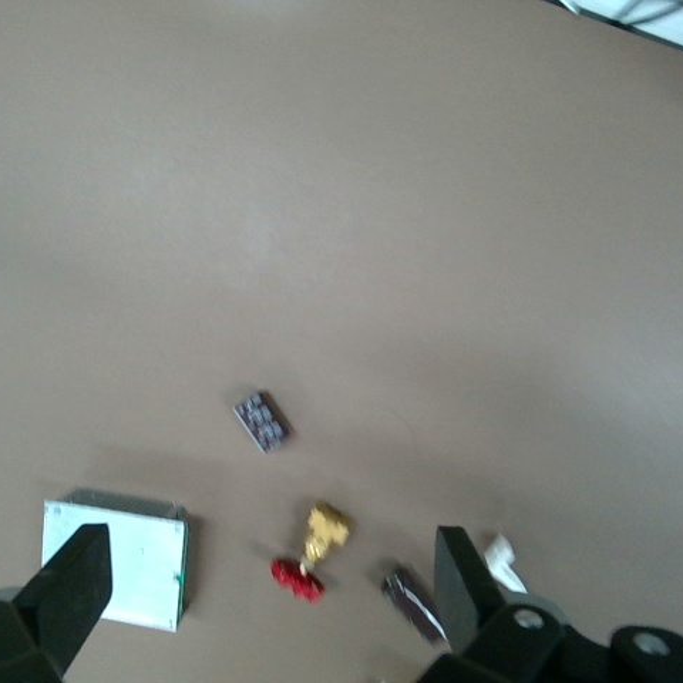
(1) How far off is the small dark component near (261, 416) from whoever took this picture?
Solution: 466 mm
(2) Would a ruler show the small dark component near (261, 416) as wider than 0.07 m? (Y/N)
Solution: N
